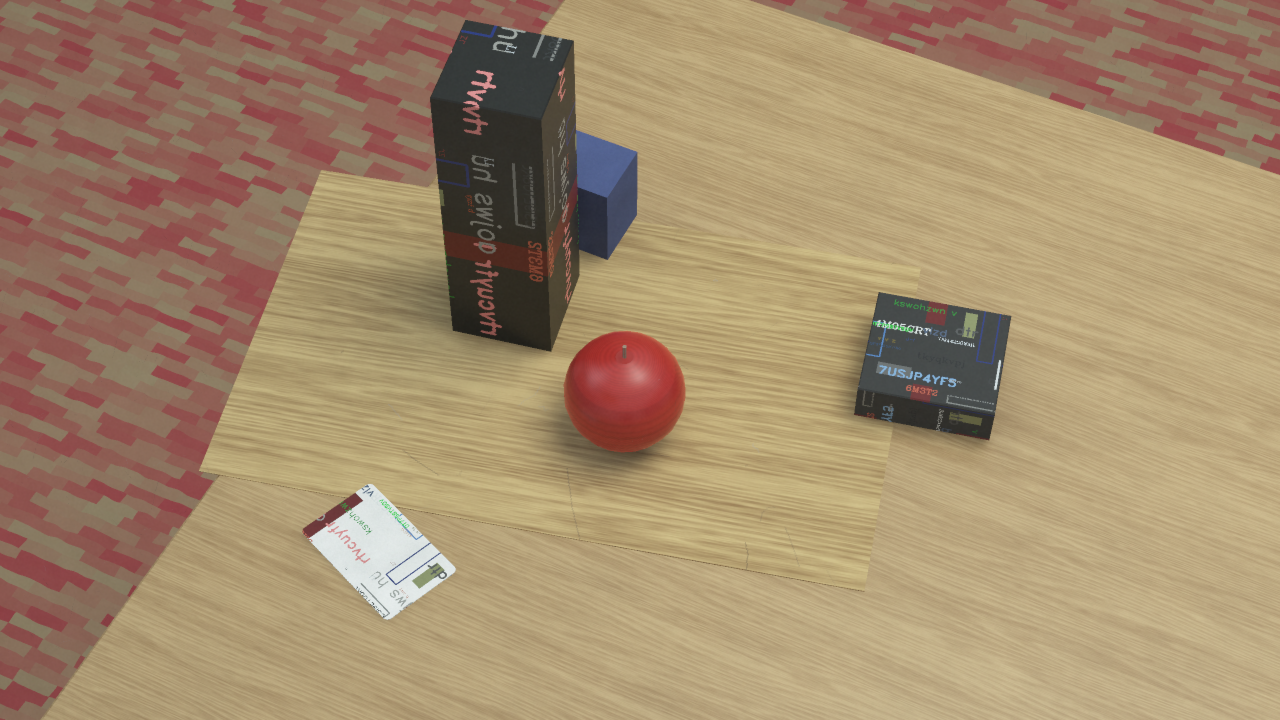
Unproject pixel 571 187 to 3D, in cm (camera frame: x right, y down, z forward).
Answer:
(-4.3, -10.8, 139.0)

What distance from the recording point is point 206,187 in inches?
107.59

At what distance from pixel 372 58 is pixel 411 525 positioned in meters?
1.611

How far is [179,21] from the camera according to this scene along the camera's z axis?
114.69 inches

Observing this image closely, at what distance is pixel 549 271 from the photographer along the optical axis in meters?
1.377

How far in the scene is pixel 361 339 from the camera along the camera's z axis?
1.443 m

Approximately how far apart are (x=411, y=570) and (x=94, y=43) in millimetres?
1742

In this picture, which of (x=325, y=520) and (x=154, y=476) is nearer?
(x=325, y=520)

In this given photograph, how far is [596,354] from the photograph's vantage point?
4.435ft

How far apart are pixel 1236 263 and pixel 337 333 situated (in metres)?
0.602

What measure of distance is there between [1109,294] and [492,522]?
44.2 centimetres

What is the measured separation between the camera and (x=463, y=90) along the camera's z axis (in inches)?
50.39

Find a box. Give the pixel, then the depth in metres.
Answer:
(508, 182), 1.317 metres

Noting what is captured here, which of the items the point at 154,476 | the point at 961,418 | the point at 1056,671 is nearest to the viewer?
the point at 1056,671

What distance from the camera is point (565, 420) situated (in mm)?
1404

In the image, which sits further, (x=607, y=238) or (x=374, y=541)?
(x=607, y=238)

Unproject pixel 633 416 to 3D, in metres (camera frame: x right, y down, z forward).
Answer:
(-0.004, 0.034, 1.340)

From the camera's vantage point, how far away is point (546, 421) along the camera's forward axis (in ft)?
4.603
